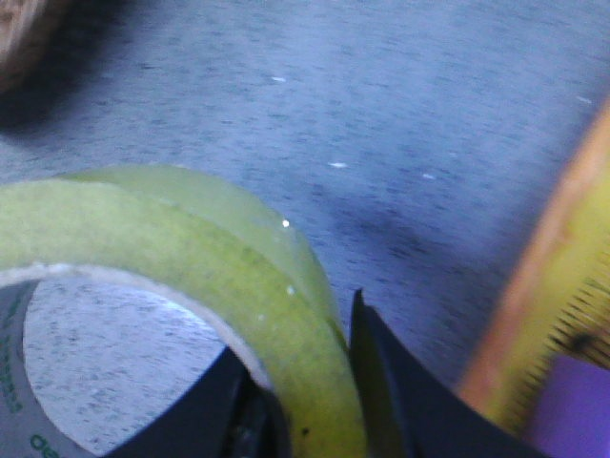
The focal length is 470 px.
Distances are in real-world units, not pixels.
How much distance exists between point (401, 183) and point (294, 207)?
0.063 metres

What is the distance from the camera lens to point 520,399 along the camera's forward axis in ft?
0.768

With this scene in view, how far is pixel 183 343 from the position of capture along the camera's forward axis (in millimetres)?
269

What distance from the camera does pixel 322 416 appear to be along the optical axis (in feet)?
0.286

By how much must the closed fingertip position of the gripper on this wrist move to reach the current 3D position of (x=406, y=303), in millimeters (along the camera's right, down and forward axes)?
(56, 16, 147)

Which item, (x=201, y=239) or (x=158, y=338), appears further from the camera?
(x=158, y=338)

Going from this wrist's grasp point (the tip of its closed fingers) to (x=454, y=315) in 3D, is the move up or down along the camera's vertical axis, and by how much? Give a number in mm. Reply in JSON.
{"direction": "down", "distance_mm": 22}

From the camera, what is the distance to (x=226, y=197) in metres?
0.105

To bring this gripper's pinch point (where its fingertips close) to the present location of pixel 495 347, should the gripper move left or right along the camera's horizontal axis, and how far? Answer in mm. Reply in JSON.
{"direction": "right", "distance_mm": 77}

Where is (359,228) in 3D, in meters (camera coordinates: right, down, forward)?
(0.033, 0.006, 0.270)

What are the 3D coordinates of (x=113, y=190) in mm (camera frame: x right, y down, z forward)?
(-31, -5, 78)

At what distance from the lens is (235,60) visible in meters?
0.285

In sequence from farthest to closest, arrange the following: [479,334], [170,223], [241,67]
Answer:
1. [241,67]
2. [479,334]
3. [170,223]

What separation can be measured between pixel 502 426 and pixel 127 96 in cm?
27.6

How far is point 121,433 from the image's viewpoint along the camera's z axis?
26.6cm

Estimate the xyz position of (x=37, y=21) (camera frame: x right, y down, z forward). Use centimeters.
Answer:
(-13.1, -9.7, 23.5)

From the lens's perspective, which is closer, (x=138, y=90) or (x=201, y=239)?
(x=201, y=239)

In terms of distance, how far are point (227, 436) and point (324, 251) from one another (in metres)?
0.204

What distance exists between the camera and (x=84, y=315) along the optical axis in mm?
274

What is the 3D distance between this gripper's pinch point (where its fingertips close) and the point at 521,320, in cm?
12.4

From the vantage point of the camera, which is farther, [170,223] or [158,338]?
[158,338]

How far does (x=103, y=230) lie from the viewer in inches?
3.04

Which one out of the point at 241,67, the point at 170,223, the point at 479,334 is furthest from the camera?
the point at 241,67

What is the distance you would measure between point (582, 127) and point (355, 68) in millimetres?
133

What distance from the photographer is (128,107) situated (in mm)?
286

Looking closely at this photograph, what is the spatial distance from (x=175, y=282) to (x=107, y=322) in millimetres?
220

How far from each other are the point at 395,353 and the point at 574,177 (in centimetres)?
16.0
